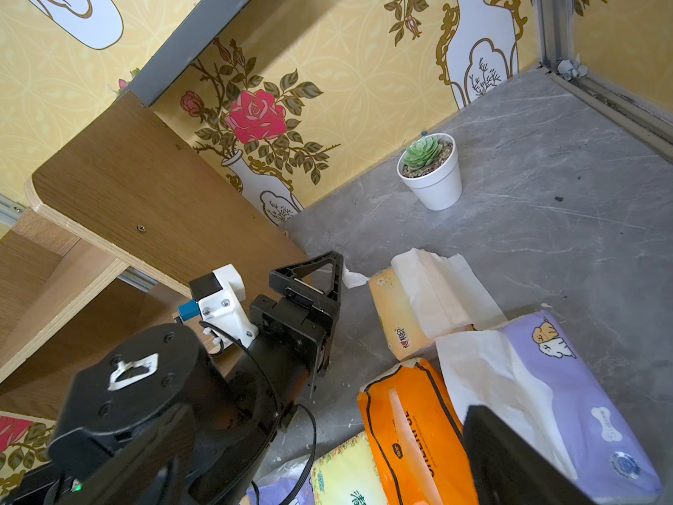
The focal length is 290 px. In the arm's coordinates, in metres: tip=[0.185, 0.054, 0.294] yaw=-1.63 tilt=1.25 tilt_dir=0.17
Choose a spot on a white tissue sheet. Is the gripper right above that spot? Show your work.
White tissue sheet: at (449, 300)
Going straight down, the gripper lands at: (493, 489)
Offset right in the image ≈ 0.018 m (measured parallel to the ground, though from here the point appears left of the landing spot)
Offset up in the image ≈ 0.168 m
Image right, in the arm's axes = (cos(yaw), sin(yaw)) = (cos(-1.63), sin(-1.63)) = (-0.059, -0.998)
Image up, in the arm's axes = (-sin(yaw), cos(yaw)) = (0.998, -0.059)
Move = offset right × image right + offset up × image up = 0.018 × (-0.059, -0.998) + 0.168 × (0.998, -0.059) = (0.167, -0.028) m
New position = tip + move = (0.185, 0.054) + (0.167, -0.028) = (0.352, 0.026) m
Length of the move = √(0.167² + (-0.028)²) = 0.169 m
Lined up (within 0.02 m)? 0.169 ≥ 0.02, so no
